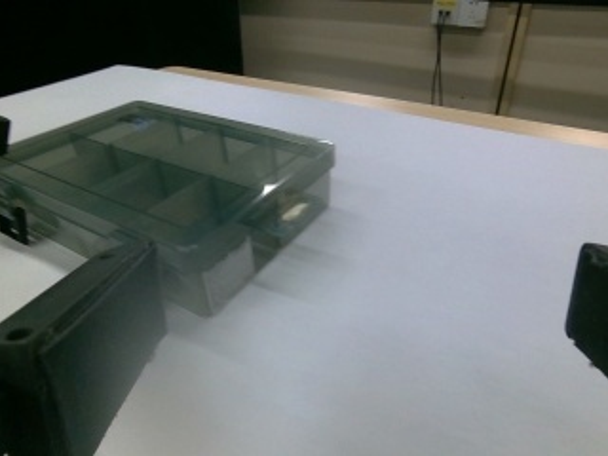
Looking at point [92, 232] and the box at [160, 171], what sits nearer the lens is point [92, 232].
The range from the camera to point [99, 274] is 7.5 centimeters.
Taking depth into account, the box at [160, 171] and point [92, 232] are 6.2 centimeters apart.
